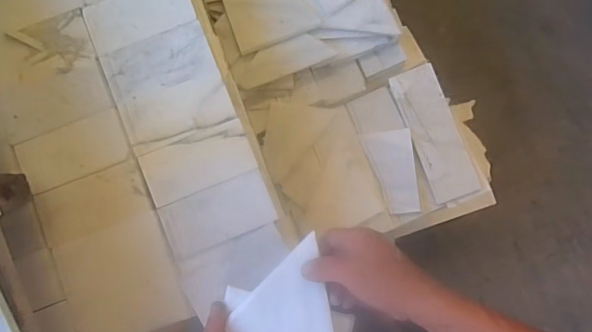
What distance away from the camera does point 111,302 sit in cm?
62.0

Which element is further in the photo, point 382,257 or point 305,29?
point 305,29

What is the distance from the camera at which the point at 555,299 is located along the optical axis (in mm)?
1305

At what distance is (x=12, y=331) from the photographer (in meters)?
0.456

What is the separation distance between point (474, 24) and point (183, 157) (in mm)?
1059

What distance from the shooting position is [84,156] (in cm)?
62.3

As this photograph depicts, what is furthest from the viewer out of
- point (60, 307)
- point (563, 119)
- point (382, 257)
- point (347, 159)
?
point (563, 119)

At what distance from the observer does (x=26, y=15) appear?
630 millimetres

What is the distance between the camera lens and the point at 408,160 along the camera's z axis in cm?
74.9

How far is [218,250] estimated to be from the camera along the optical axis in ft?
1.965

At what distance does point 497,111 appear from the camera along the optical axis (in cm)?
128.2

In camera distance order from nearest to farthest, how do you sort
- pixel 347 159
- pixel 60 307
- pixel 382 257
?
pixel 382 257 < pixel 60 307 < pixel 347 159

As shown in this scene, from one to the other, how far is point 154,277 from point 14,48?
0.376 meters

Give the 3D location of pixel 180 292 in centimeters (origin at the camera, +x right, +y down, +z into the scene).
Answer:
(-15.9, 17.4, 61.5)

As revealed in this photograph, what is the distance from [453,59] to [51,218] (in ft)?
3.667

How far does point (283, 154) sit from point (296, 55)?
172 millimetres

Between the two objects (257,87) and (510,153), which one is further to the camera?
(510,153)

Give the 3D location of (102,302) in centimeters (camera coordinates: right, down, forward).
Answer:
(-26.9, 19.1, 62.0)

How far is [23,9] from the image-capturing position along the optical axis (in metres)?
0.631

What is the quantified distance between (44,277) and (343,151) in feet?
1.539

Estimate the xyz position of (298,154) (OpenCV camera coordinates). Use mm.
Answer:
(5, -19, 780)

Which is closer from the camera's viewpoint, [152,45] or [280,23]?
[152,45]

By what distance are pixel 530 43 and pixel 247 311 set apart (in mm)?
1252
